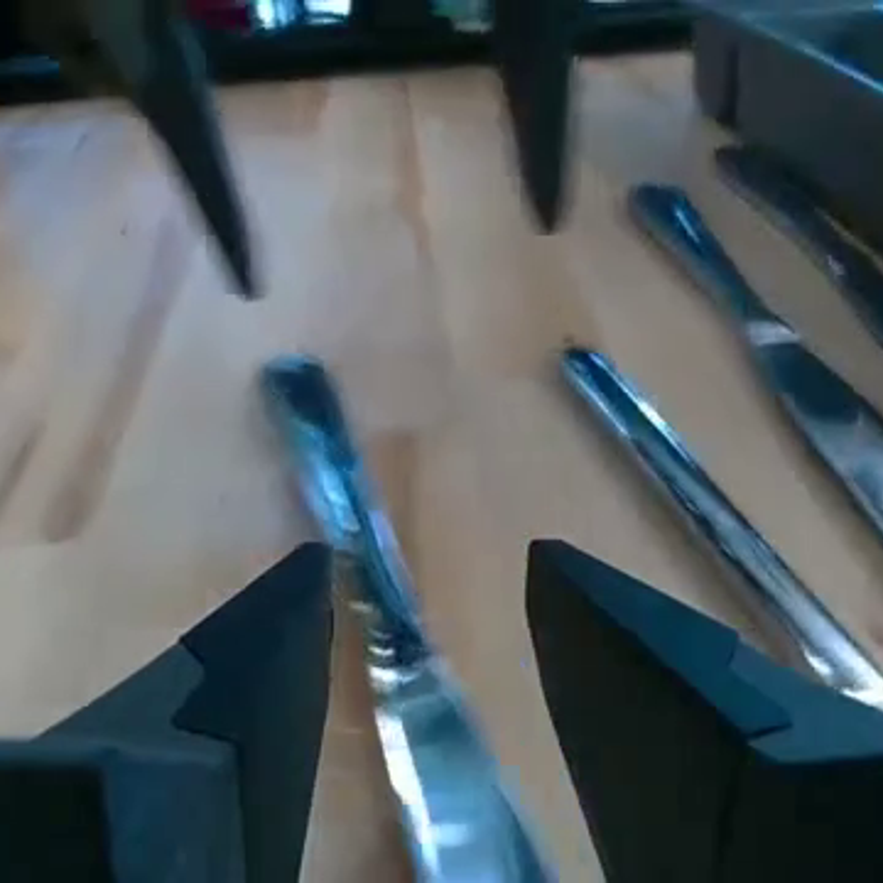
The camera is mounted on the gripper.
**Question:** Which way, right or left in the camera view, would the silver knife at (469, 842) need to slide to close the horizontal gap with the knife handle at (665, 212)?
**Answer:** right

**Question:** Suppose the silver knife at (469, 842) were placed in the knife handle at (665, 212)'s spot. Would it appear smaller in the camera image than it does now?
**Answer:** yes

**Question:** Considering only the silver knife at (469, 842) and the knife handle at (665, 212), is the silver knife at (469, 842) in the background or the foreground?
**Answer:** the foreground

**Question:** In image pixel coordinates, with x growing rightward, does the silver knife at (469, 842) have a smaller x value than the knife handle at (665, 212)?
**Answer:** yes

